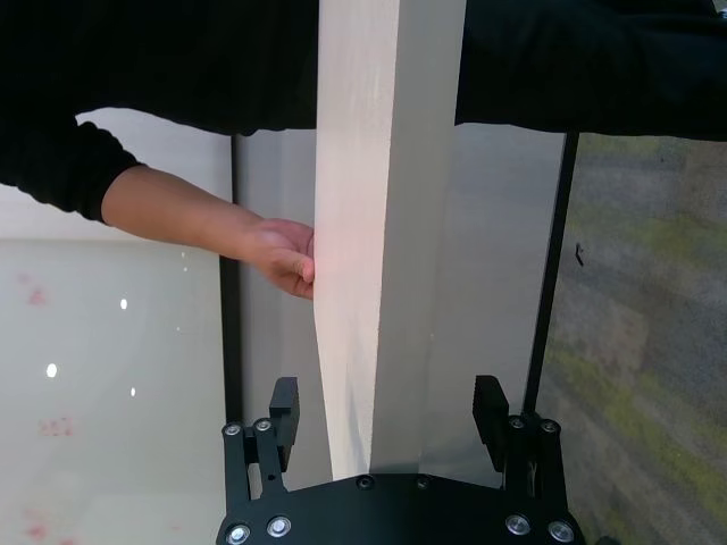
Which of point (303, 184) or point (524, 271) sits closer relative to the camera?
point (303, 184)

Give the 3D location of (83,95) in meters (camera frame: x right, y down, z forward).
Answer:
(-0.341, -0.225, 0.547)

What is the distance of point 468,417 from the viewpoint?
1.56m

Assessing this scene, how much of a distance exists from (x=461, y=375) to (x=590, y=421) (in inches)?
16.06

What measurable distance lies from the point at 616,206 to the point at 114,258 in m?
1.38

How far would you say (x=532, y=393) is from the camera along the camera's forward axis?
1.56m

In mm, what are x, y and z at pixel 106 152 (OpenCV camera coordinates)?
(-318, -157, 557)

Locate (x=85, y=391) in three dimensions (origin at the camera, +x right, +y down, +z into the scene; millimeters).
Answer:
(-837, 350, 1357)

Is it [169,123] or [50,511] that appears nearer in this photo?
[169,123]

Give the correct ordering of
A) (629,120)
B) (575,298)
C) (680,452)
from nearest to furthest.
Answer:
(629,120), (680,452), (575,298)

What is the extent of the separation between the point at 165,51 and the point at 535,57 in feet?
1.49

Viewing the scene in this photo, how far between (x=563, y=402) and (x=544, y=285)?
37.4 cm

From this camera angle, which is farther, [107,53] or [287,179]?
[287,179]

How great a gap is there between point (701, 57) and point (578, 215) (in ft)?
2.60

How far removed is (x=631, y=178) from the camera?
3.645 ft

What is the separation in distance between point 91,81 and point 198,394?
107.8 centimetres

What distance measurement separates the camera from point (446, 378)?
1511 millimetres

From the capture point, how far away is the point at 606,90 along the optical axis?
0.58 meters

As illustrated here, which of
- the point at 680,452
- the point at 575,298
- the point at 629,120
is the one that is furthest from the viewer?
the point at 575,298

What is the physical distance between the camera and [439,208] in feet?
0.40

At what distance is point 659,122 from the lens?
608 mm

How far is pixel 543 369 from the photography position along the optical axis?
150.7 cm

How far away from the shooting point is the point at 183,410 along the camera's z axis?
1.41m
